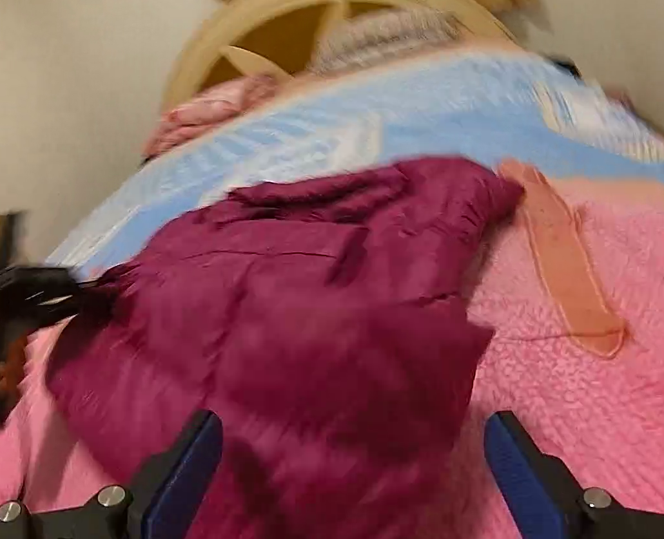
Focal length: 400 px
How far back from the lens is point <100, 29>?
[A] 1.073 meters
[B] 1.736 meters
B
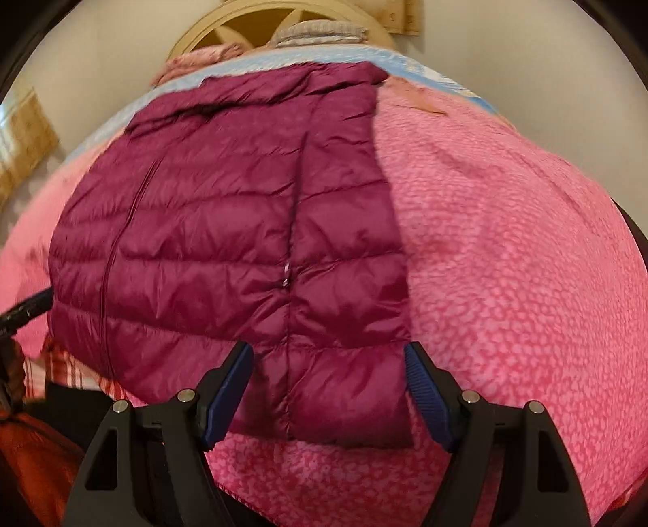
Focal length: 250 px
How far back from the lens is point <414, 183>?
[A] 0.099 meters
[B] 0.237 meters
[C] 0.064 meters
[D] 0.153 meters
D
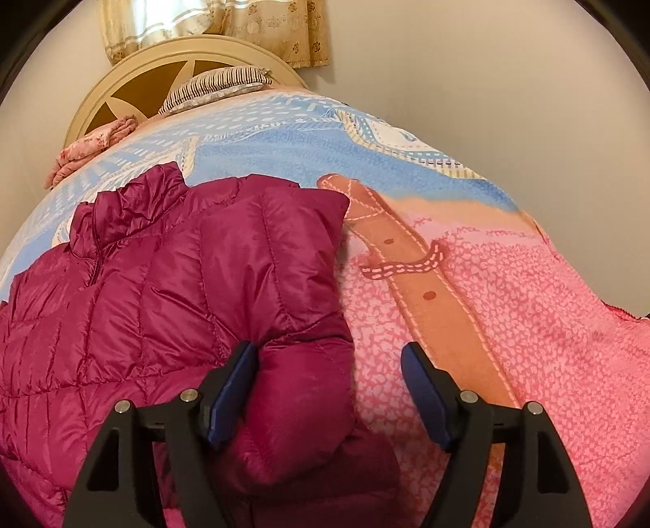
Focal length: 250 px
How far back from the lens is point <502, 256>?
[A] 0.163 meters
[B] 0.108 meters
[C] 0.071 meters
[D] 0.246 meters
A
